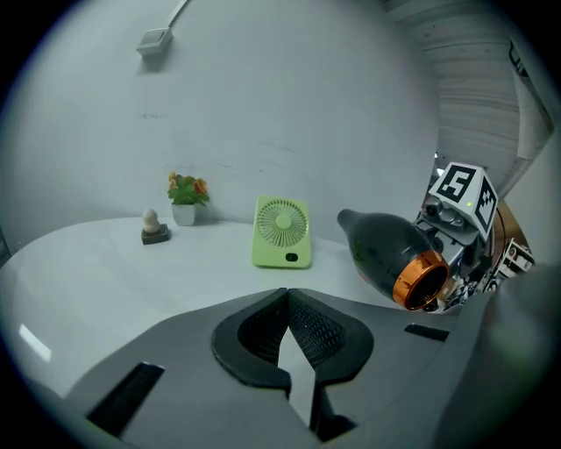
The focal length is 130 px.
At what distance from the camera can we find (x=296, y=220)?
0.299 metres

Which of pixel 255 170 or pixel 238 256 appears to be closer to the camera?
pixel 238 256

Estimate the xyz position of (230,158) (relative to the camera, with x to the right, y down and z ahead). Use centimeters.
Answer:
(-16.2, -19.7, 35.6)

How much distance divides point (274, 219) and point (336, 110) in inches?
19.30

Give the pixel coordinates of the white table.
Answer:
(105,281)

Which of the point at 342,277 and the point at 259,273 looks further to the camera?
the point at 342,277

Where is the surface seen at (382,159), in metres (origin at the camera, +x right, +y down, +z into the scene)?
(0.516, -0.343, 0.565)

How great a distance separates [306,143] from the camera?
414 millimetres

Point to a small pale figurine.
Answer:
(153, 226)

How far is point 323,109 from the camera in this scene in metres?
0.382

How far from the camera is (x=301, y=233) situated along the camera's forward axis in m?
0.290

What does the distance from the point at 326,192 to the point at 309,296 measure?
0.487m

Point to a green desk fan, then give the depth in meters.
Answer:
[282, 232], 0.279 meters

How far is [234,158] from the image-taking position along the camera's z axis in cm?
36.1

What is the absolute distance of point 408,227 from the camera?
4.60 inches

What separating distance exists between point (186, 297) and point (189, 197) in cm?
24.7

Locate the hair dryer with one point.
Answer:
(386, 250)

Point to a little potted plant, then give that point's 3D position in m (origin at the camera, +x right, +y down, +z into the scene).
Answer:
[187,197], at (-0.250, -0.068, 0.293)

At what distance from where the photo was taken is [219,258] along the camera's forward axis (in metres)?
0.258

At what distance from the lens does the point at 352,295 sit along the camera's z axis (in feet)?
0.770

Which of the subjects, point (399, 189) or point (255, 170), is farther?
point (399, 189)

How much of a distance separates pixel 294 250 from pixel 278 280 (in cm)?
6.9
